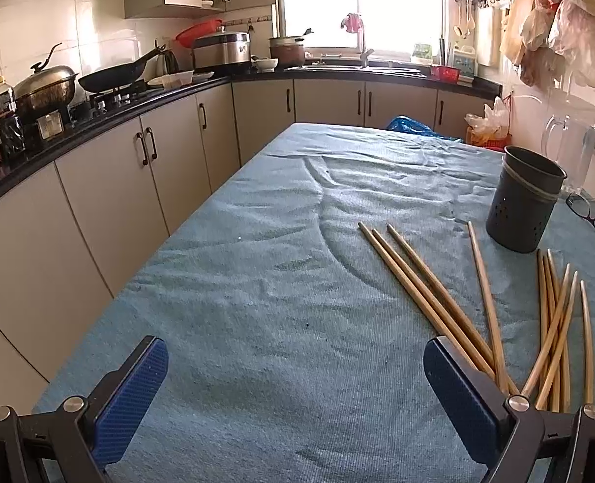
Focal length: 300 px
the holder at (526, 199) depth from viewpoint: 24.4 centimeters
the chopsticks at (489, 312) observed depth: 20.3 centimeters
farther item, the surface at (77, 366) vs the surface at (265, 6): the surface at (265, 6)
the surface at (211, 170) camera range: 146.4 centimeters
camera-to-surface at (413, 314) distance: 21.8 centimeters
line length the chopsticks at (489, 312) to the holder at (526, 199): 13.6 centimeters
the surface at (234, 321) range from camera: 21.5 centimeters
spatial distance the surface at (413, 314) to the surface at (382, 12): 211.3 centimeters
